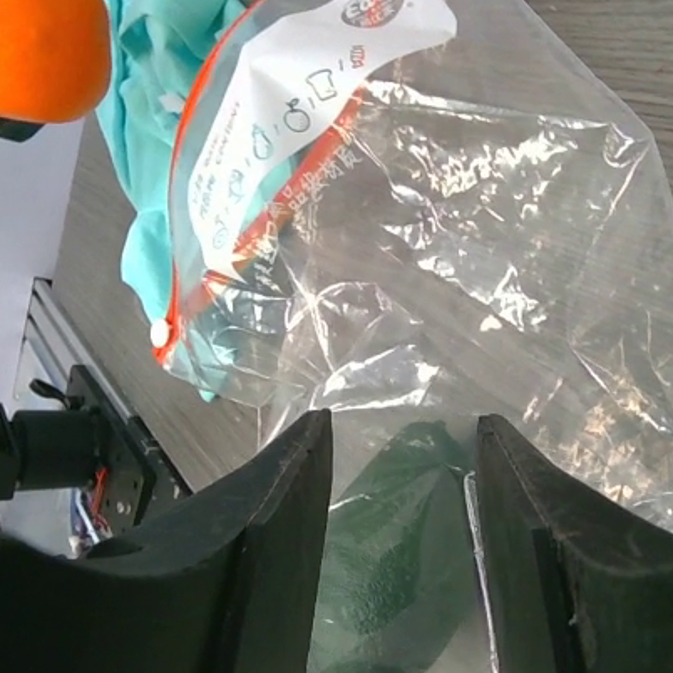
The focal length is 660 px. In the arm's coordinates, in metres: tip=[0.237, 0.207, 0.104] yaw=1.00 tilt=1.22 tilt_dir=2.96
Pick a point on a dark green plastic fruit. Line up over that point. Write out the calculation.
Dark green plastic fruit: pixel (395, 596)
Where the gripper would land: (600, 435)
Gap right in the image ≈ -0.060 m
Gap up in the image ≈ -0.053 m
Image right, in the arm's axes = (cos(yaw), sin(yaw)) = (cos(1.00), sin(1.00)) = (0.540, 0.841)
Image up, in the arm's axes = (-sin(yaw), cos(yaw)) = (-0.841, 0.540)
Move = gap right × image right + gap up × image up = -0.060 × (0.540, 0.841) + (-0.053) × (-0.841, 0.540) = (0.012, -0.079) m
Target = tip + move = (0.237, 0.207) + (0.012, -0.079) = (0.249, 0.128) m
Distance to move = √(0.012² + (-0.079)²) = 0.080 m
Lined up to begin with (within 0.02 m)? 0.080 ≥ 0.02, so no
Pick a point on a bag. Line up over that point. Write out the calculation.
Bag: pixel (471, 250)
Where the gripper would land: (600, 435)
Gap right in the image ≈ -0.030 m
Gap up in the image ≈ 0.063 m
Image right, in the arm's axes = (cos(yaw), sin(yaw)) = (cos(1.00), sin(1.00)) = (0.540, 0.841)
Image up, in the arm's axes = (-sin(yaw), cos(yaw)) = (-0.841, 0.540)
Move = gap right × image right + gap up × image up = -0.030 × (0.540, 0.841) + 0.063 × (-0.841, 0.540) = (-0.069, 0.009) m
Target = tip + move = (0.237, 0.207) + (-0.069, 0.009) = (0.168, 0.216) m
Distance to move = √((-0.069)² + 0.009²) = 0.070 m
Lined up to begin with (within 0.02 m)? 0.070 ≥ 0.02, so no
